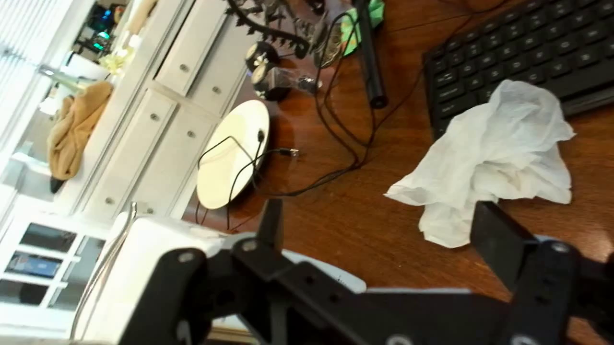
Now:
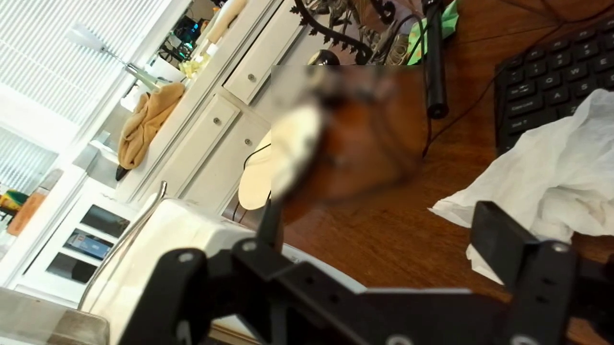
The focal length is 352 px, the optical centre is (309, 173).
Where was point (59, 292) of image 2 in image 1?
[9, 319]
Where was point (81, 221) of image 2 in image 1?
[21, 242]
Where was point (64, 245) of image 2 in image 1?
[6, 270]
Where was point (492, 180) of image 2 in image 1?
[433, 162]
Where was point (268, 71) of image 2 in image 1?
[200, 59]
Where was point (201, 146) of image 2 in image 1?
[141, 145]
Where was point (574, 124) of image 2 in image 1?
[490, 110]
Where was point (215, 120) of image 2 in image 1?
[152, 116]
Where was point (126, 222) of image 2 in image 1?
[72, 235]
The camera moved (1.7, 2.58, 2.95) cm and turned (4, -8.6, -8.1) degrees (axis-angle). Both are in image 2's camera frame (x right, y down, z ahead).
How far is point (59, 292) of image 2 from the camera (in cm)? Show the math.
Match in image 1: (9, 319)
Lens distortion: small
Corrected for the turn = (9, 319) rotated by (-4, 8.6, 8.1) degrees = (67, 294)
Shift in x = 67 − 59 = 8 px, too small to triangulate
Depth ≈ 158.3 cm
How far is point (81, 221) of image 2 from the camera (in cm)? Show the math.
Match in image 1: (21, 242)
Lens distortion: small
Corrected for the turn = (21, 242) rotated by (-4, 8.6, 8.1) degrees = (90, 225)
Shift in x = 90 − 81 = 9 px, too small to triangulate
Depth ≈ 156.0 cm
